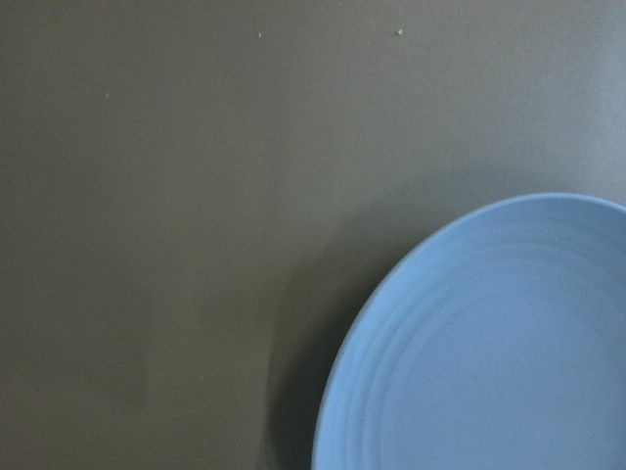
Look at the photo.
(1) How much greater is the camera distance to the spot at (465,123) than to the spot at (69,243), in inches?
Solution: about 1.7in
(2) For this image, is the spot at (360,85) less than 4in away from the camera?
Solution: no
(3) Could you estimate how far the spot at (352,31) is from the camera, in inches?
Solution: about 8.2in
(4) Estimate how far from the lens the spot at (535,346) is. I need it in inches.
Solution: about 8.9in
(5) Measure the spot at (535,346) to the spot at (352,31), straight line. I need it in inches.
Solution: about 6.9in
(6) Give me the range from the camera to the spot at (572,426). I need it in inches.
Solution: about 9.1in
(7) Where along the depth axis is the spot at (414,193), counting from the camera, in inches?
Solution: about 8.5in
